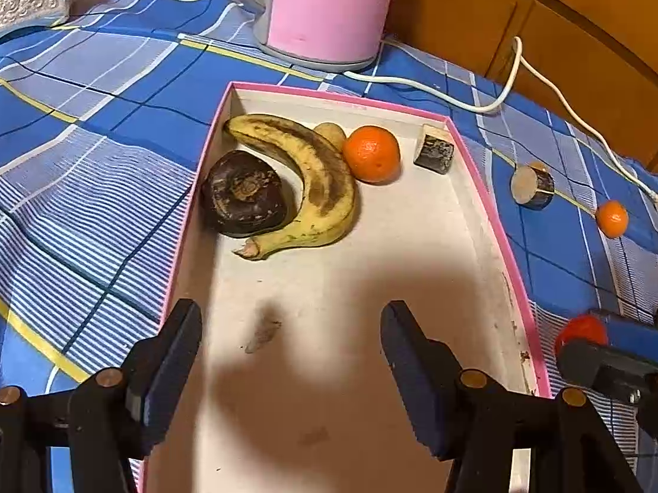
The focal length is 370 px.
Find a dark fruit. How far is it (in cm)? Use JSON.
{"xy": [241, 193], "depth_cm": 19.9}
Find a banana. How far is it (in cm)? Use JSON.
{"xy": [327, 211], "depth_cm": 20.4}
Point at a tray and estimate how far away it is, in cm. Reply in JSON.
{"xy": [291, 455], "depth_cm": 13.4}
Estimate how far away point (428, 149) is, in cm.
25.8
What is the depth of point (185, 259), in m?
0.171
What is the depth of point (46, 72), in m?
0.314
